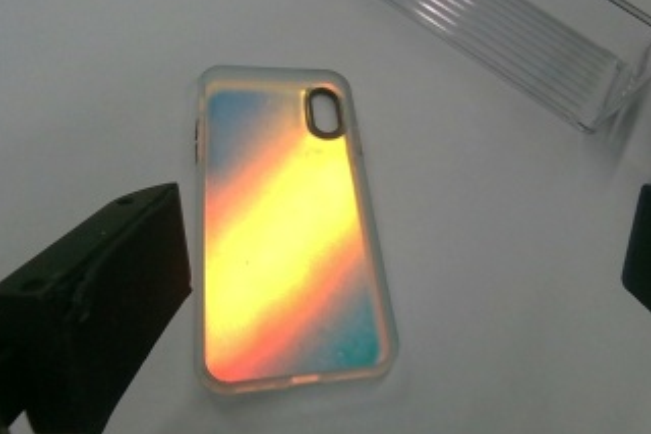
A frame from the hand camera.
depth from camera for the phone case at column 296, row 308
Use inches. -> approx. 6.8 in
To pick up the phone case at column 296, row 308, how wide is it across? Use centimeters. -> approx. 7.3 cm
